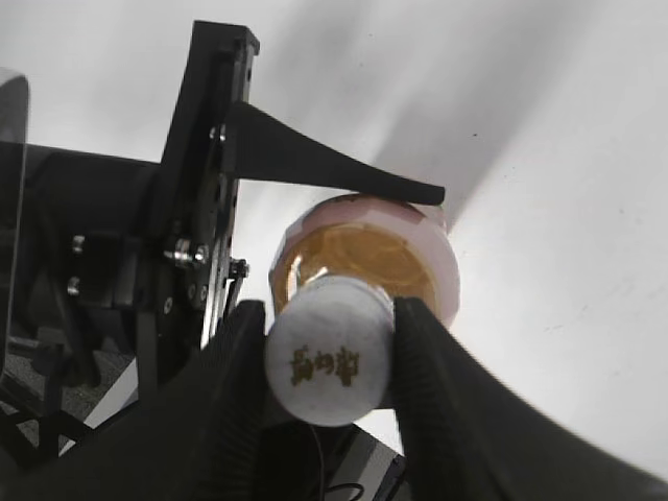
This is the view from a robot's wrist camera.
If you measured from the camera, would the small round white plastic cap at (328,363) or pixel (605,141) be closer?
Looks like the small round white plastic cap at (328,363).
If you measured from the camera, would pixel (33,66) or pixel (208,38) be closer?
Looks like pixel (208,38).
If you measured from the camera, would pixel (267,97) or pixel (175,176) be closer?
Looks like pixel (175,176).
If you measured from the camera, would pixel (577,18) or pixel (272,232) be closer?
Looks like pixel (577,18).
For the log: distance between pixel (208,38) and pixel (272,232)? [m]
Around 0.189 m, point to point.
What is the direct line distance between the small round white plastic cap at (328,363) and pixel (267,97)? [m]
My estimate is 0.253 m.
